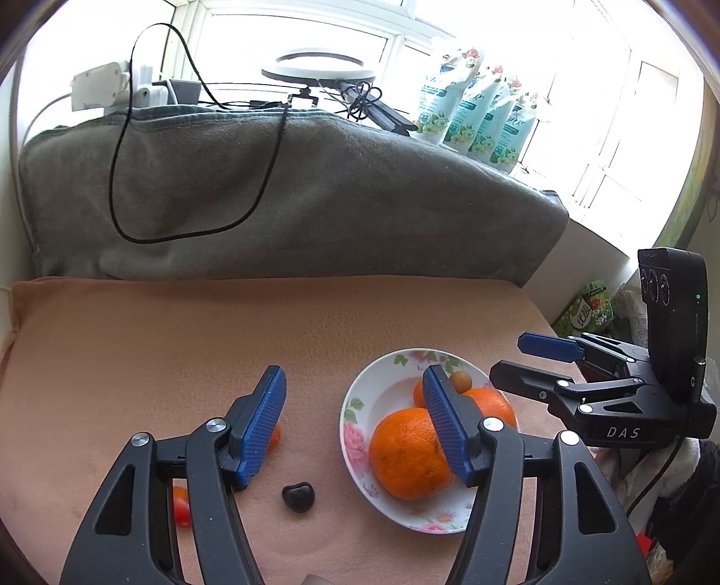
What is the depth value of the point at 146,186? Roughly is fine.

It's 7 in away.

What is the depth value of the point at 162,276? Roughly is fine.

It's 10 in away.

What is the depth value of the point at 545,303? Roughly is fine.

It's 24 in away.

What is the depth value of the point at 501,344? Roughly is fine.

It's 14 in away.

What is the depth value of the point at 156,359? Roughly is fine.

It's 8 in away.

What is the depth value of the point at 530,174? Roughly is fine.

It's 44 in away.

